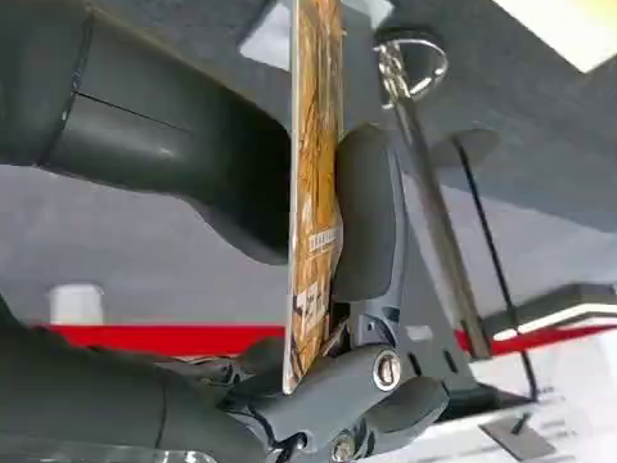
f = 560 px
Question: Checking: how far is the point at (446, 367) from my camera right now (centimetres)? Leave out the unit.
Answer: 102.3

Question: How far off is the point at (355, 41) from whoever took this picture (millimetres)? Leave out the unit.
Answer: 1357

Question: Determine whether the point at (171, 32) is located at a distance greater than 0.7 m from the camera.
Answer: yes

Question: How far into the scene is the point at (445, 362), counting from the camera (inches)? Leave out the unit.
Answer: 40.7

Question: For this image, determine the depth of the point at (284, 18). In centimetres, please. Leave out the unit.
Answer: 142.4

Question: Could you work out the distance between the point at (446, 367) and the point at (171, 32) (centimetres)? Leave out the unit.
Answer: 105.4

